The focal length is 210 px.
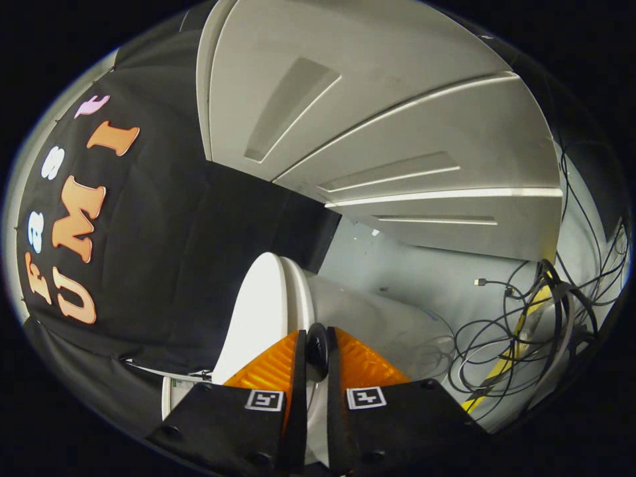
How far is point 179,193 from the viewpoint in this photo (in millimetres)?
794

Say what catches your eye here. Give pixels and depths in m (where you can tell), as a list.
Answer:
- black cloth wall (172, 252): 0.847 m
- toilet lid (258, 312)

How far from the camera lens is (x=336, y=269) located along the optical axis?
816 millimetres

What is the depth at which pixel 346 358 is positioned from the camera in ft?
0.330

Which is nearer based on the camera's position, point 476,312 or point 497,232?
point 497,232

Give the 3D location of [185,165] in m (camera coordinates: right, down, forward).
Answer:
(-0.594, -0.381, 0.767)

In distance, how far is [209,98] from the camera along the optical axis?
14.5cm

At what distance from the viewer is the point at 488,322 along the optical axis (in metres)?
0.309

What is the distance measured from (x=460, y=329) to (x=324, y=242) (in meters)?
0.868

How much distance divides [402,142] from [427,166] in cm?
4.1

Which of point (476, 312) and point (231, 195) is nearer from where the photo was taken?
point (476, 312)

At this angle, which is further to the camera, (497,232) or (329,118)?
(497,232)

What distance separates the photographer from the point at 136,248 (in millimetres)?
726

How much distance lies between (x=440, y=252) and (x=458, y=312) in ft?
0.621

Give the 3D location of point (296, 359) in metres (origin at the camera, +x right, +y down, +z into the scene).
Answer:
(-0.012, 0.076, 0.099)

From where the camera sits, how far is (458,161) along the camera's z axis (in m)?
0.137

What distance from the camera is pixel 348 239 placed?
0.814m

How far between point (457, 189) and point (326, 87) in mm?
168
